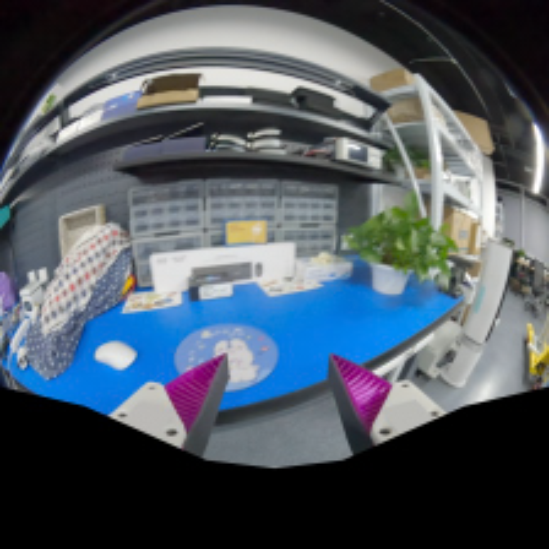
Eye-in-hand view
Depth estimate for the spot at (322, 329), please. Round it. Use a full sentence.
Answer: Seen from the camera, the spot at (322, 329) lies at a depth of 50 cm.
Depth estimate for the blue table at (319, 322), please. Round it. Use a full sentence.
Answer: Seen from the camera, the blue table at (319, 322) lies at a depth of 54 cm.
Depth estimate for the white box at (246, 263), please. Round it. Use a full sentence.
Answer: Seen from the camera, the white box at (246, 263) lies at a depth of 76 cm.
Depth estimate for the white mouse at (116, 356), please. Round it. Use a full sentence.
Answer: Seen from the camera, the white mouse at (116, 356) lies at a depth of 32 cm.
Depth estimate for the white rack at (435, 150), please. Round it. Use a full sentence.
Answer: Seen from the camera, the white rack at (435, 150) lies at a depth of 58 cm.
Depth estimate for the spot at (393, 400), please. Round it. Use a full sentence.
Answer: Seen from the camera, the spot at (393, 400) lies at a depth of 8 cm.
Which of the spot at (104, 256) and the spot at (390, 212) is the camera farther from? Use a full sentence.
Answer: Out of the spot at (104, 256) and the spot at (390, 212), the one further from the camera is the spot at (390, 212).
How much more distant than the spot at (351, 346) is the spot at (199, 278)? Round it. Use a full sentence.
Answer: The camera's distance to the spot at (199, 278) is greater than its distance to the spot at (351, 346) by 26 cm.
